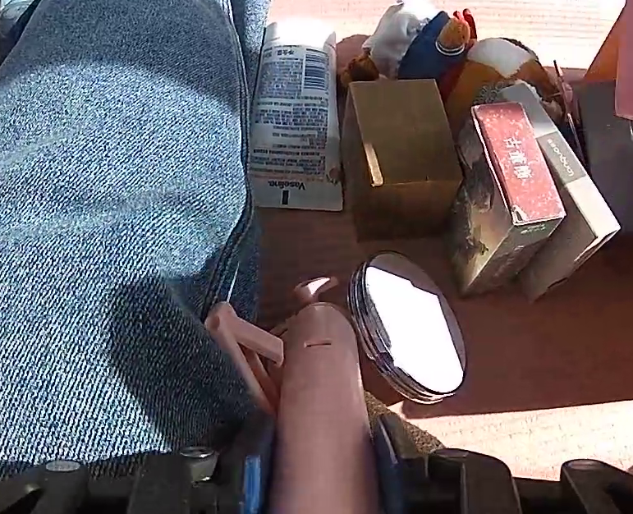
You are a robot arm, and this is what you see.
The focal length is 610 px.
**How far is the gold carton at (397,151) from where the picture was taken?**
26.8 centimetres

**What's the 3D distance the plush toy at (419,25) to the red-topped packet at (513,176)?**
11.9 centimetres

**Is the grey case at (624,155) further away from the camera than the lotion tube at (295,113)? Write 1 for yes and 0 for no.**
0

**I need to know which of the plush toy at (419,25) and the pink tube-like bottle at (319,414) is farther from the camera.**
the plush toy

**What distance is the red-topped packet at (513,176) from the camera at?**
23.8 centimetres

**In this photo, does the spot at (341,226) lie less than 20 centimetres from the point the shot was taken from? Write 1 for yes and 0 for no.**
0

